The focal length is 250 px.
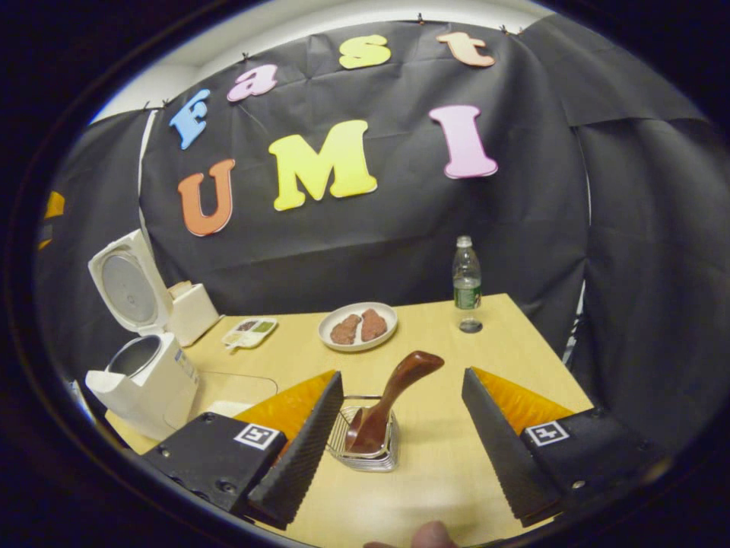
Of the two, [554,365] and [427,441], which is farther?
[554,365]

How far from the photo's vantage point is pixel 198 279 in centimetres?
85.6

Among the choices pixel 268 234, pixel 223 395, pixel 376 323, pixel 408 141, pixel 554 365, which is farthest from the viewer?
pixel 268 234

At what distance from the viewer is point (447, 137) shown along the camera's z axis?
0.61 meters

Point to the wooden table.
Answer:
[443, 472]

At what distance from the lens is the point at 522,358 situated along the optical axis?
0.35 metres

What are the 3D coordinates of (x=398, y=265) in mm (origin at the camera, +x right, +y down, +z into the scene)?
(102, -30, 736)

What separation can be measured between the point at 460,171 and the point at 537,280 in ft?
1.56

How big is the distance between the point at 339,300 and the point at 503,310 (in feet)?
1.64

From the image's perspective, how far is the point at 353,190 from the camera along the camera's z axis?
71.2cm

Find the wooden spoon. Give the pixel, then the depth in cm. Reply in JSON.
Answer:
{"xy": [389, 399], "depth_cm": 21.5}

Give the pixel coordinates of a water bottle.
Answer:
(466, 283)

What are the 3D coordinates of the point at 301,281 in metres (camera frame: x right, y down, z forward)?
(-0.213, 0.029, 0.799)

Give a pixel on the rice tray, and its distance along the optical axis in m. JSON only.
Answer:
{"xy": [226, 389], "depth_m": 0.421}

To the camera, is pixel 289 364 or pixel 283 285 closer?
pixel 289 364

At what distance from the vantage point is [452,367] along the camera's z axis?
38.2 centimetres

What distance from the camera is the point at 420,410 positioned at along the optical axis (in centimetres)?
30.6

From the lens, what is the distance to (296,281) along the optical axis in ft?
2.63

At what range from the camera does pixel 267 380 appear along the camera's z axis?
0.44 meters

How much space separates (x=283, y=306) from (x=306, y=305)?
0.09m

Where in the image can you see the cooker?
[142,384]

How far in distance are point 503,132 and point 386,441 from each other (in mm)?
906

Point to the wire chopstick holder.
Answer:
(366, 449)
